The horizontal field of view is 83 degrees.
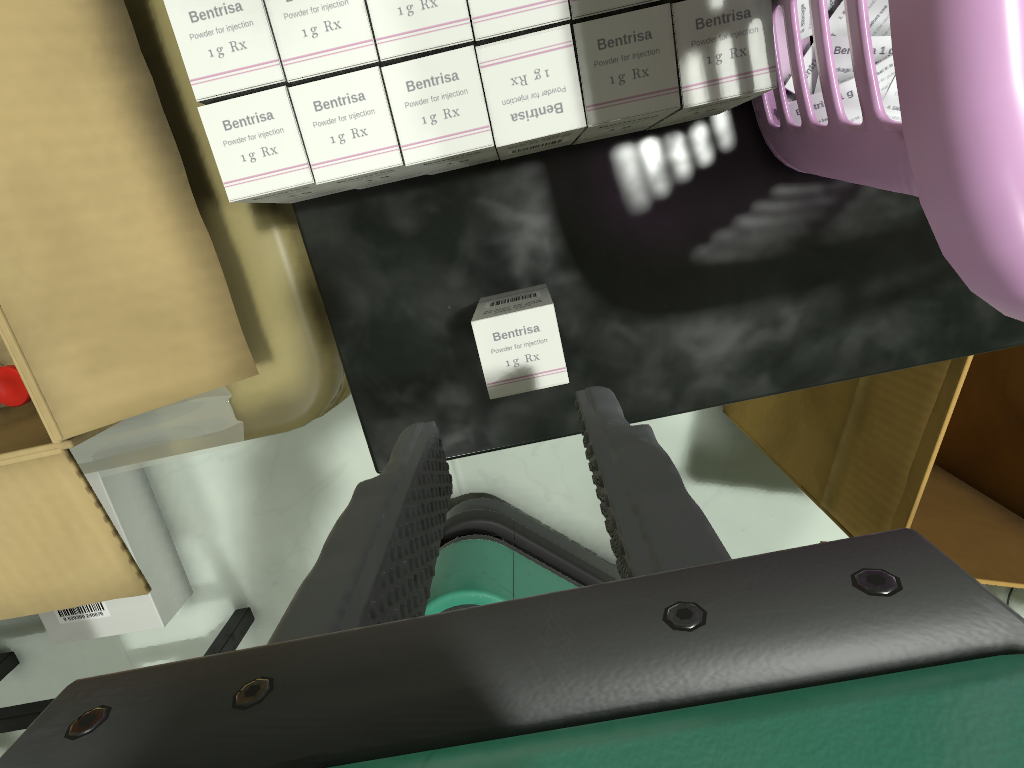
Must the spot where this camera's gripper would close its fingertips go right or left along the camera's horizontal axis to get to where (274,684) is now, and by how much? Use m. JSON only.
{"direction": "left", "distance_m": 0.028}

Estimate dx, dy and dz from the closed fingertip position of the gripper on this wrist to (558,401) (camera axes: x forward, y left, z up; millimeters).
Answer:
(146, -26, 8)

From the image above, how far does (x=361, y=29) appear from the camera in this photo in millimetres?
217

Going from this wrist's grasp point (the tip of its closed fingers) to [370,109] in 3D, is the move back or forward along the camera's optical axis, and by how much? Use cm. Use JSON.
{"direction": "forward", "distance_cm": 4.0}

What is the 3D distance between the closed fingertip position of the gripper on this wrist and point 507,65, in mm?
143

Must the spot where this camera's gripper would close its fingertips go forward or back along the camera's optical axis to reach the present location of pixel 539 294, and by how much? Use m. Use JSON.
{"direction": "forward", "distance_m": 0.094}

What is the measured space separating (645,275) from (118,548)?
0.935 feet

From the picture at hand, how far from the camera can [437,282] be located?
312 mm

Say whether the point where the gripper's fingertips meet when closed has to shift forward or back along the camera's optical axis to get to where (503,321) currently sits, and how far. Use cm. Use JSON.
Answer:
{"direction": "forward", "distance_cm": 6.4}

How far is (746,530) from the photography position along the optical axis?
86.8 centimetres

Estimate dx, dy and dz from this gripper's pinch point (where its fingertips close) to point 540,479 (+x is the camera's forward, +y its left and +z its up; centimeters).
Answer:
(66.1, -4.1, -12.1)

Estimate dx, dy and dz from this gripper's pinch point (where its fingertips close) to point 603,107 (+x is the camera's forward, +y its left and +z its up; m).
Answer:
(0.039, -0.035, 0.124)

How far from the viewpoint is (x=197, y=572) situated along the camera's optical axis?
2.939 feet

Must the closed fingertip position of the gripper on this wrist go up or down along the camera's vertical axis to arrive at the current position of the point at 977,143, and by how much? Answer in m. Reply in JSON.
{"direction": "up", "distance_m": 0.059}

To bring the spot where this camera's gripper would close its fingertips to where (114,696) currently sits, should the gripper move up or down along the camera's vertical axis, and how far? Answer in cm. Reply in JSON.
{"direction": "down", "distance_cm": 2.1}

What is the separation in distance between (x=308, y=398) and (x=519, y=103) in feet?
0.78

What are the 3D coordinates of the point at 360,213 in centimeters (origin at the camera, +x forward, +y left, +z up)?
(30.2, 7.9, 8.8)

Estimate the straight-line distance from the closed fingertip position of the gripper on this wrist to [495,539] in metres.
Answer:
0.56

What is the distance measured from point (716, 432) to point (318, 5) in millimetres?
737

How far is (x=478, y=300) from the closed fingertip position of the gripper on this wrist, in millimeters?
145
